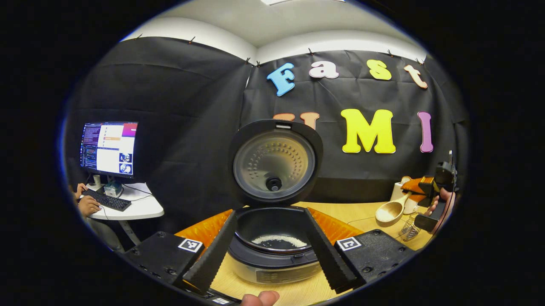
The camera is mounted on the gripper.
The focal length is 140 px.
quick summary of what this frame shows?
A fisheye gripper view of an open rice cooker on a wooden table, with black curtains and colourful letters behind it and a computer desk off to the left.

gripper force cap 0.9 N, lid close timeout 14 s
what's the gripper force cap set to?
The gripper force cap is 0.9 N.

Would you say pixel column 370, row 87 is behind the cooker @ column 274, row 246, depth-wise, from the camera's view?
Yes

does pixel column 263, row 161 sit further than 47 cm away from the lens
No

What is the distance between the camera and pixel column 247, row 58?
Estimated at 97.1 cm.

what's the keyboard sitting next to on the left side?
It's on the white desk, in front of the lit monitor.

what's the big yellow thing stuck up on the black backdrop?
It's a letter M.

